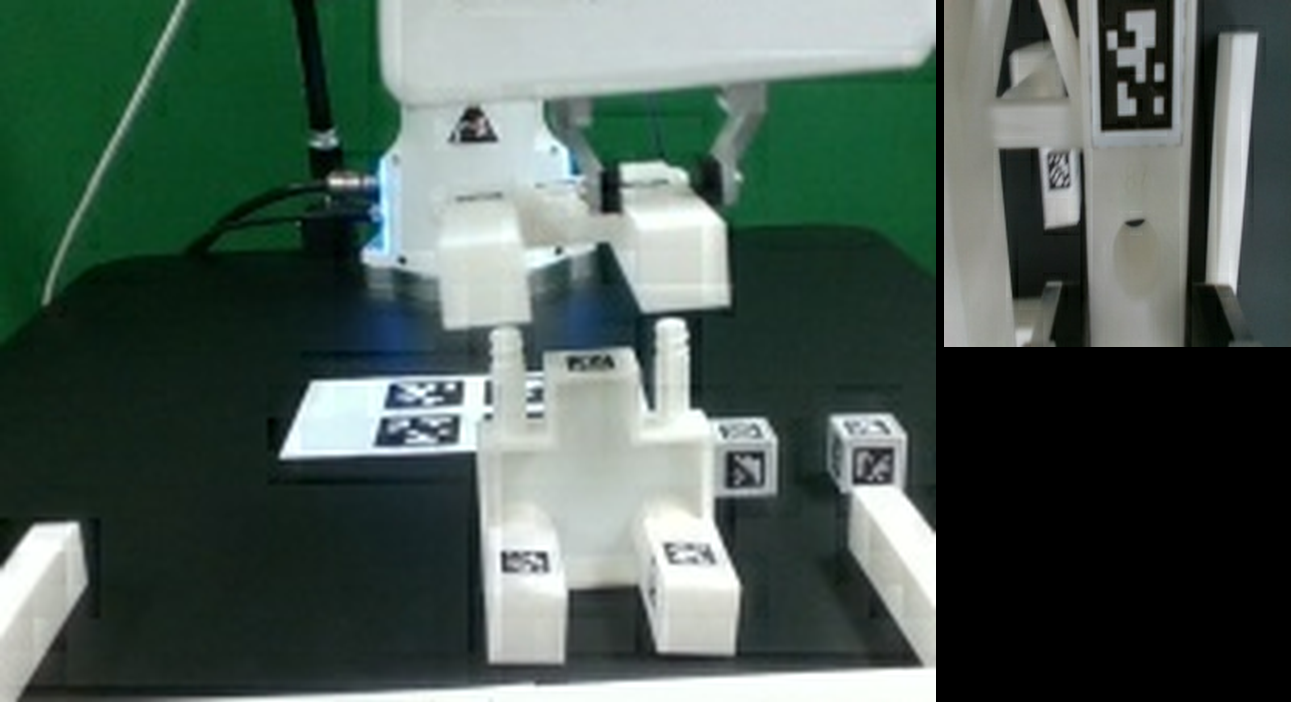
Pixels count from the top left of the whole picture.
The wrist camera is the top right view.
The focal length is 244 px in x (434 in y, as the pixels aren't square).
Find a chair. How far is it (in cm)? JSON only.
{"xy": [1231, 155], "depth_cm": 22.1}
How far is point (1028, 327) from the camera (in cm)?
26.3
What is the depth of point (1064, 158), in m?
0.218
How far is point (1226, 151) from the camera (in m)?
0.220
